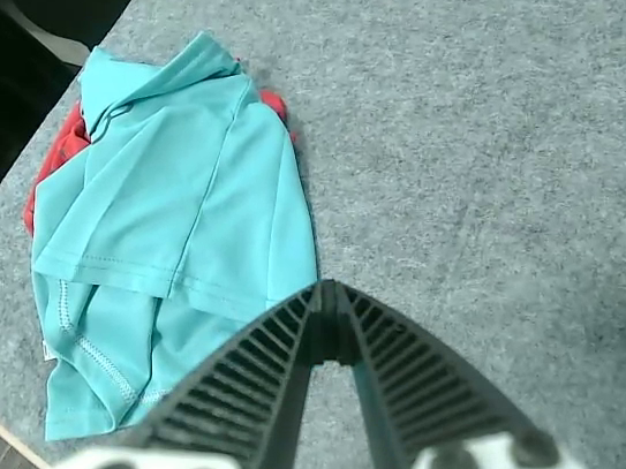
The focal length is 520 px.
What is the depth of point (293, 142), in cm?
36.5
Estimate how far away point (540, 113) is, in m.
0.326
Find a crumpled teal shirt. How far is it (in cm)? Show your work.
Position in the image: (163, 228)
Edge pixels: (32, 246), (309, 218)
Size in the image = sqrt((309 - 32)^2 + (246 - 218)^2) = 278 px
Physical size: about 17.3 cm
Depth = focal length * physical size / size in the image = 520 * 17.3 / 278 = 32.4 cm
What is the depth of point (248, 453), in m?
0.078
